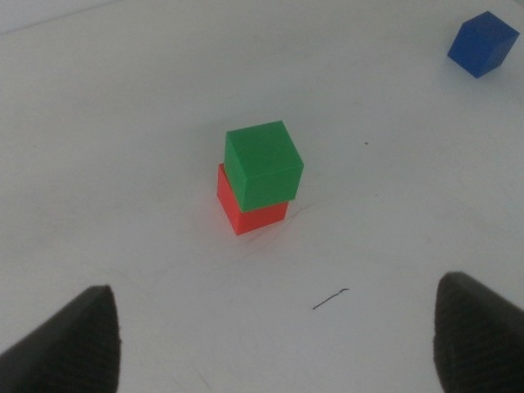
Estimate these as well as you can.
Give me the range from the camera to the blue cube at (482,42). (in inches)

24.9 inches

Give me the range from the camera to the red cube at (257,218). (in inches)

19.2 inches

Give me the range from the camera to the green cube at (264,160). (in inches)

16.7 inches

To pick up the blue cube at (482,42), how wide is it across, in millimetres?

66 millimetres

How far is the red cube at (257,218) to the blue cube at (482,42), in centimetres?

36.5 centimetres

